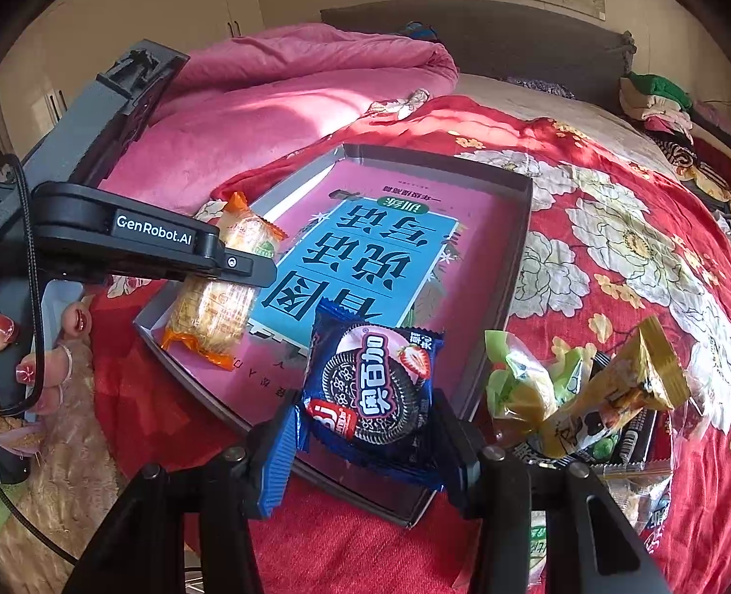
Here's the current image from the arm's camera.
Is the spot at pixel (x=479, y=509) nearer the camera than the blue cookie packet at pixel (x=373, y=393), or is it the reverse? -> the spot at pixel (x=479, y=509)
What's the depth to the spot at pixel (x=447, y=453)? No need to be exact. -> approx. 3 in
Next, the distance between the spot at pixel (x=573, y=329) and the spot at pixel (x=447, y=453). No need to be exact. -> approx. 6 in
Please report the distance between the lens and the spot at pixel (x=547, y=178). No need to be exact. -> approx. 12 in
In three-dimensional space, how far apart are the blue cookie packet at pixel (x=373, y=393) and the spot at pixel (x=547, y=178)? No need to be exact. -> approx. 14 in
